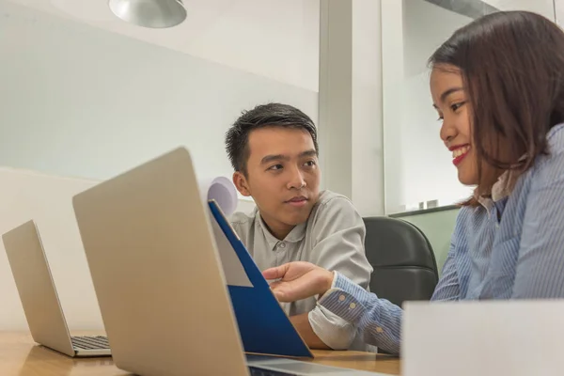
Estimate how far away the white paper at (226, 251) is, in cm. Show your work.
Opposite edges: (217, 176), (242, 286)
Actual size ≈ 12.7 cm
Size in pixels = √((242 - 217)² + (286 - 176)²) = 113 px
Focal length ≈ 500 px
Depth = focal length · actual size / size in pixels = 500 · 12.7 / 113 = 56.2 cm
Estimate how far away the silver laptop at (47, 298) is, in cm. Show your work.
Opposite edges: (5, 232), (82, 356)
Actual size ≈ 24.1 cm
Size in pixels = √((82 - 5)² + (356 - 232)²) = 146 px
Depth = focal length · actual size / size in pixels = 500 · 24.1 / 146 = 82.5 cm
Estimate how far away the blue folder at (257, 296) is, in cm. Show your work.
Opposite edges: (209, 200), (308, 357)
Actual size ≈ 22.7 cm
Size in pixels = √((308 - 209)² + (357 - 200)²) = 186 px
Depth = focal length · actual size / size in pixels = 500 · 22.7 / 186 = 61.0 cm
